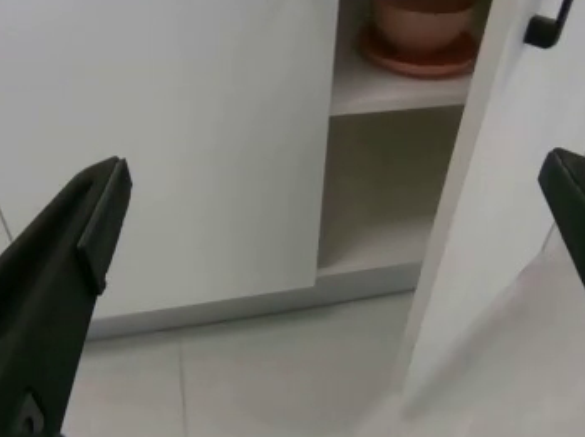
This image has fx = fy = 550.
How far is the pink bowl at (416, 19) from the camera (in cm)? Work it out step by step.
Real size ~ 12.4 cm
Endpoints: (374, 19), (470, 19)
Size in pixels = 470 - 374 = 96 px
Distance = focal length * real size / size in pixels = 550 * 12.4 / 96 = 71.0 cm
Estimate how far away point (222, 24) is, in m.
0.54
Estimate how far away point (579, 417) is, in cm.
79.1
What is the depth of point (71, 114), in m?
0.56
